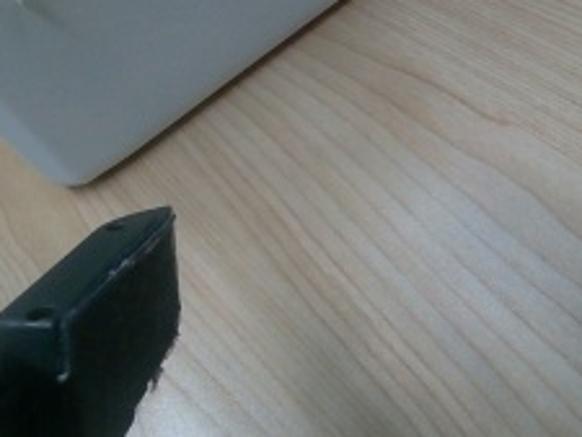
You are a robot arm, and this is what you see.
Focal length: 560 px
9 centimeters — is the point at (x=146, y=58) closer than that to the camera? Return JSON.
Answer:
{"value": false}
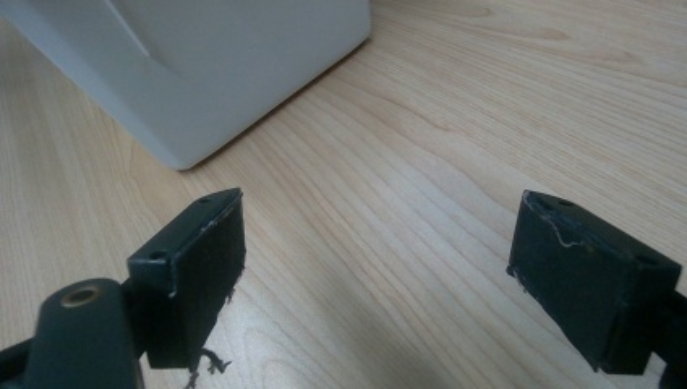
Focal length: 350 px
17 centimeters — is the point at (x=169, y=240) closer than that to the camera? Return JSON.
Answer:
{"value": true}
